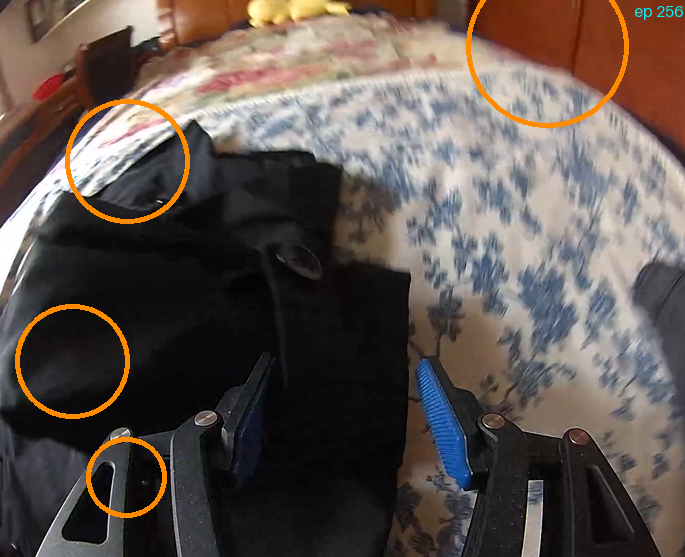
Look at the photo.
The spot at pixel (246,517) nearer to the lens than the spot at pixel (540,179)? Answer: yes
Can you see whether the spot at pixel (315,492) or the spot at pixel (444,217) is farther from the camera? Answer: the spot at pixel (444,217)
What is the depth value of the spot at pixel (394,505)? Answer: 4.6 inches
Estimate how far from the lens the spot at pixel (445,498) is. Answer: 4.8 inches
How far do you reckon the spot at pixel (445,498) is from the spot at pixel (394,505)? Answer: 1.1 inches
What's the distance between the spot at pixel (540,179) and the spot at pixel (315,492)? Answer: 12.7 inches
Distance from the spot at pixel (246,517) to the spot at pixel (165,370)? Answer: 3.2 inches
